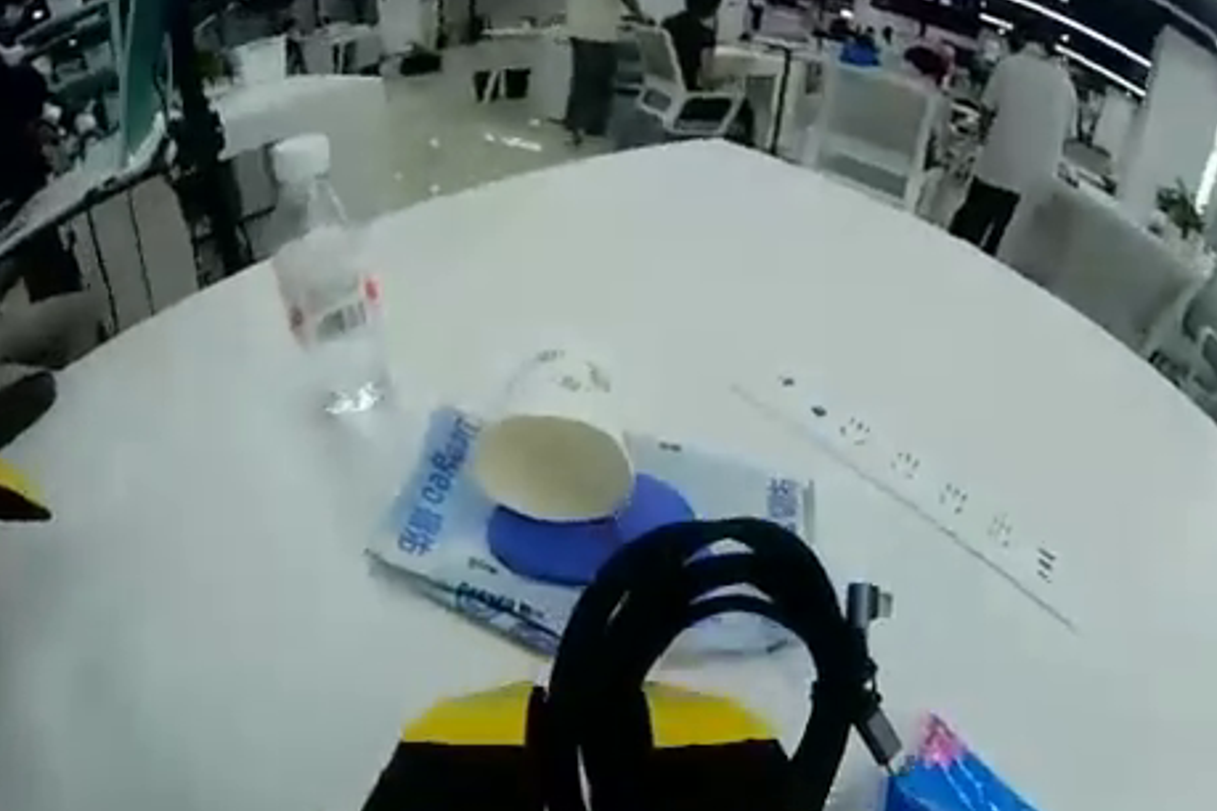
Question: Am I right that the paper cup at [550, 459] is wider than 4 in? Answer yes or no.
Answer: no

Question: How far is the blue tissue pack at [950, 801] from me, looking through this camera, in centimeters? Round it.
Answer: 16 cm

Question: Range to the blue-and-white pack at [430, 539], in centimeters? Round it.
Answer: 28 cm

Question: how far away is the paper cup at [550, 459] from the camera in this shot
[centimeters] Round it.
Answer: 26 cm

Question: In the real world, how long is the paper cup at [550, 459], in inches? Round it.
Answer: 3 in

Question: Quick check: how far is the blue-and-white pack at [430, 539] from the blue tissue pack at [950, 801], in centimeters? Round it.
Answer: 27 cm

